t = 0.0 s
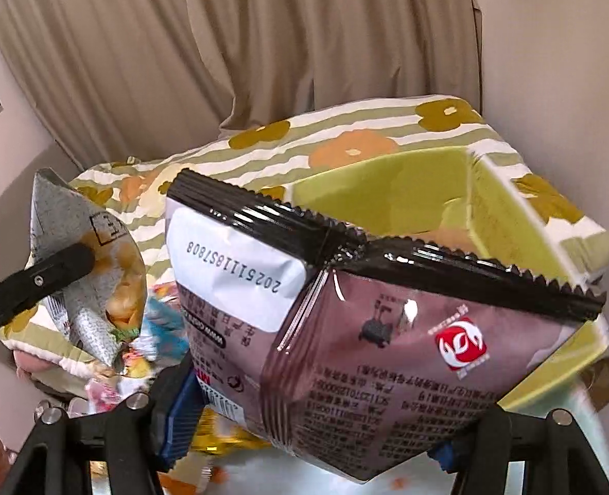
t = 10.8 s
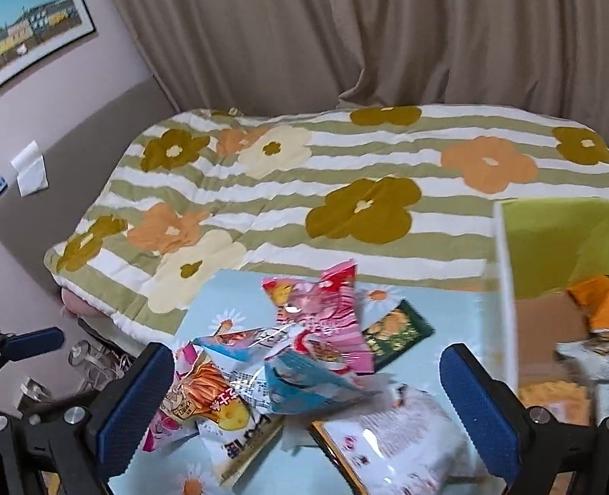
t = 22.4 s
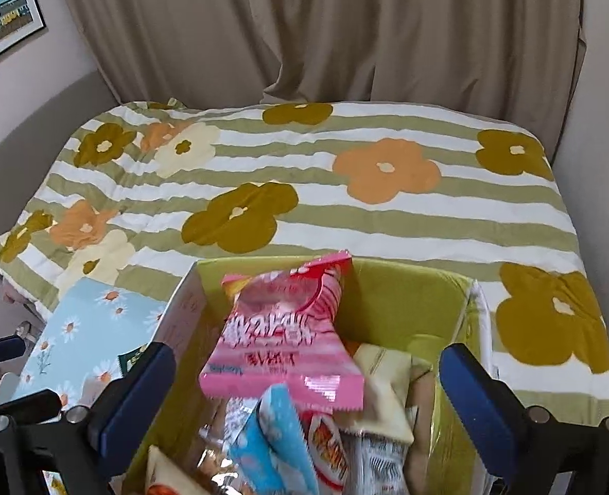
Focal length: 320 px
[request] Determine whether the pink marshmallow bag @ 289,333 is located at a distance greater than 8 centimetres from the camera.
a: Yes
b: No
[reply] a: Yes
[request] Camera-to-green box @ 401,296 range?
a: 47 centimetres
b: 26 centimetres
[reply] b: 26 centimetres
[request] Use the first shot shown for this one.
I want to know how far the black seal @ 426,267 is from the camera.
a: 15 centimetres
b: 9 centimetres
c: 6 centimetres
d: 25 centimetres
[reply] c: 6 centimetres
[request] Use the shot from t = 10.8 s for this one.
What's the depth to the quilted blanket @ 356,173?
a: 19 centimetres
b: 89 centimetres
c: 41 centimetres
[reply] b: 89 centimetres
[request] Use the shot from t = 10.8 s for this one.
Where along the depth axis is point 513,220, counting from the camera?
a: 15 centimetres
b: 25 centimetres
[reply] b: 25 centimetres
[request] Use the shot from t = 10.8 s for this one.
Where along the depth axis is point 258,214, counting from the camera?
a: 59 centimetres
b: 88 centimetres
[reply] b: 88 centimetres
